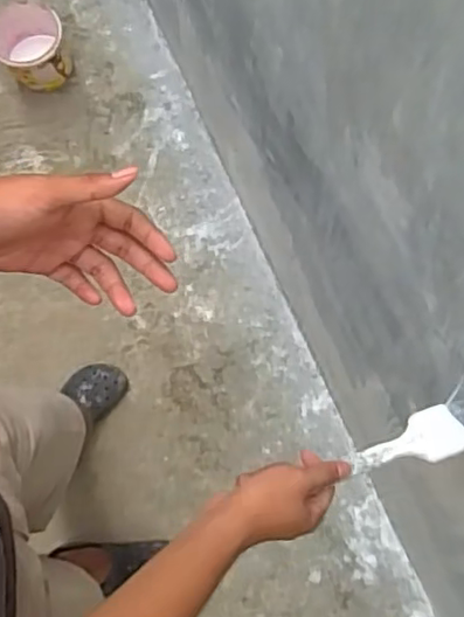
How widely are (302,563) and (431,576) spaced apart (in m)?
0.254

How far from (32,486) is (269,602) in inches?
29.14

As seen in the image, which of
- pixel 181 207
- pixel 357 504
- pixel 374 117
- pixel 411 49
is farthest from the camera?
pixel 181 207

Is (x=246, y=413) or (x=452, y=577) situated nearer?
(x=452, y=577)

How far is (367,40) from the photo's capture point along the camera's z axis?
65.7 centimetres

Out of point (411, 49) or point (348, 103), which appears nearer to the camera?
point (411, 49)

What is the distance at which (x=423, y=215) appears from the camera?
0.699m

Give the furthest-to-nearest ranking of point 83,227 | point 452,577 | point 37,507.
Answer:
point 452,577
point 37,507
point 83,227

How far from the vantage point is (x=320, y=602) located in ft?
4.423

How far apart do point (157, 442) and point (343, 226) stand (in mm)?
699

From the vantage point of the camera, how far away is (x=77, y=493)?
4.719ft

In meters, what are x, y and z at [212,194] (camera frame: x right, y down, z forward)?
(-0.046, -0.262, 1.575)

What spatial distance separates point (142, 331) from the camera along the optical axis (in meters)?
1.512

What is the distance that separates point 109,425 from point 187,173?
1.930ft

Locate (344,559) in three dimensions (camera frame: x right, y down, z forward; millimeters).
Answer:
(218, 483, 1363)

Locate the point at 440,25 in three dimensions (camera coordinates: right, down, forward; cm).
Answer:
(16.8, -22.8, 53.3)

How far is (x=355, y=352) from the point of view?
114.7 centimetres

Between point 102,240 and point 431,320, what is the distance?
0.426 metres

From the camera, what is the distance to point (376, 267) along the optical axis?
2.881ft

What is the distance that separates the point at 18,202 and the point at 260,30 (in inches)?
24.27

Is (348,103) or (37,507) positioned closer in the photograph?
(348,103)

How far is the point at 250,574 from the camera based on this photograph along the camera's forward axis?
1370mm

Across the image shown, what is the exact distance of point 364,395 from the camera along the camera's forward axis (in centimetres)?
116.4
